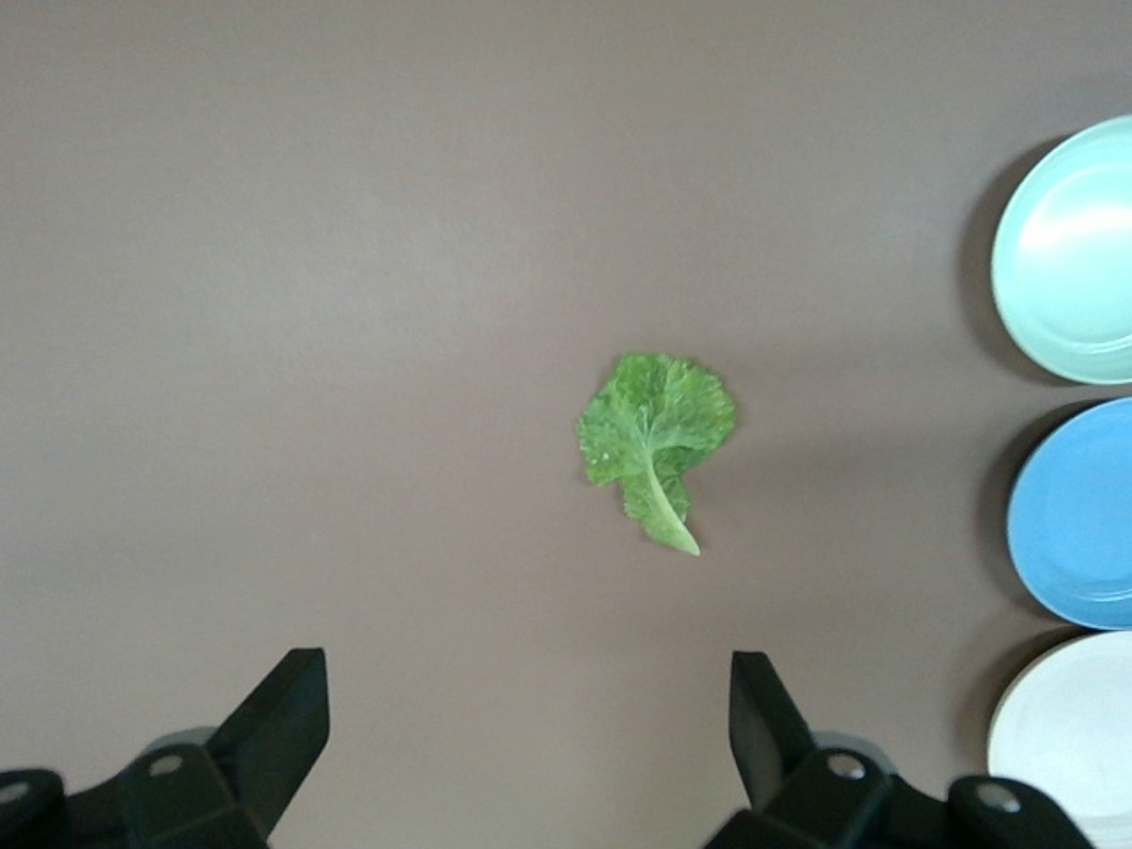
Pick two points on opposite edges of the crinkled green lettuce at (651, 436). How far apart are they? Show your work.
Real size ≈ 14.0 cm
Opposite edges: (630, 517), (673, 358)
Apparent size = √((673 − 630)² + (517 − 358)²) = 165 px
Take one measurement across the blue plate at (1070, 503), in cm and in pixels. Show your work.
Real size ≈ 17.0 cm
Opposite edges: (1069, 421), (1069, 619)
Apparent size = 619 − 421 = 198 px
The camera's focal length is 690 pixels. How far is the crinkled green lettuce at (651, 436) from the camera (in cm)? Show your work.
Distance = focal length × real size / apparent size = 690 × 14.0 / 165 = 58.5 cm
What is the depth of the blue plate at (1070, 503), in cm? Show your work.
Distance = focal length × real size / apparent size = 690 × 17.0 / 198 = 59.2 cm
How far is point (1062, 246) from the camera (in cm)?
53.4
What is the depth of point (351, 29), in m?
0.53
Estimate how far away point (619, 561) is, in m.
0.60
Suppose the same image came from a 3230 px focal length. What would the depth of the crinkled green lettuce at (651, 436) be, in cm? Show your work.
Distance = focal length × real size / apparent size = 3230 × 14.0 / 165 = 274.1 cm
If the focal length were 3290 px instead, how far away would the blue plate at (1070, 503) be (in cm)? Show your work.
Distance = focal length × real size / apparent size = 3290 × 17.0 / 198 = 282.5 cm
